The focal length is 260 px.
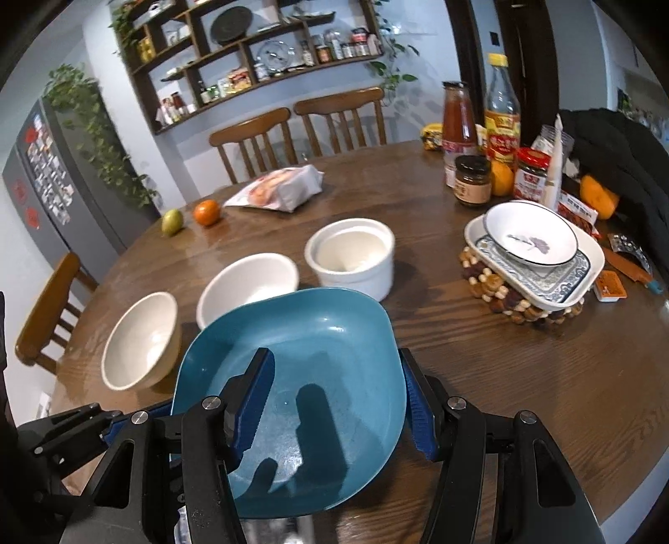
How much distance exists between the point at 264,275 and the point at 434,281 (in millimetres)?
196

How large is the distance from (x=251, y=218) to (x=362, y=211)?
0.23 m

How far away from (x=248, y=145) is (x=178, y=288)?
1102 mm

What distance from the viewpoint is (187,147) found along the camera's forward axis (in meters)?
1.23

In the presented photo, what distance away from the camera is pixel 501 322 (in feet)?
0.69

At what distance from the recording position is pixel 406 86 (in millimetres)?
1045

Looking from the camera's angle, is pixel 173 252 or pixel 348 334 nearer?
pixel 348 334

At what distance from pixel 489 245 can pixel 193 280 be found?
1.387ft

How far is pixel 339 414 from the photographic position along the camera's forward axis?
123 millimetres

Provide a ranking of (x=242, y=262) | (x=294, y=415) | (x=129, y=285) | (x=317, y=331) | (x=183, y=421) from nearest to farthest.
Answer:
(x=183, y=421) < (x=294, y=415) < (x=317, y=331) < (x=242, y=262) < (x=129, y=285)

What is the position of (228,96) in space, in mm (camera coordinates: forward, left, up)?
(959, 527, 958)

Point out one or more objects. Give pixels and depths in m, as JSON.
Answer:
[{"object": "table", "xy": [522, 376], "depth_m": 0.171}, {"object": "blue plate", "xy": [317, 355], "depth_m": 0.149}]

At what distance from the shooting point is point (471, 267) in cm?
24.8

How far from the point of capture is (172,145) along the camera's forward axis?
1.16m

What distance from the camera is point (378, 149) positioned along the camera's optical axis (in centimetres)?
59.8

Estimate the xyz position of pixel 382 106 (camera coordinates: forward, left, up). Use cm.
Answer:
(114.7, -27.5, 98.6)

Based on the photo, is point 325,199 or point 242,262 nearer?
point 242,262

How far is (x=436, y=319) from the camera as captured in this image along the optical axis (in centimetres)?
23.5
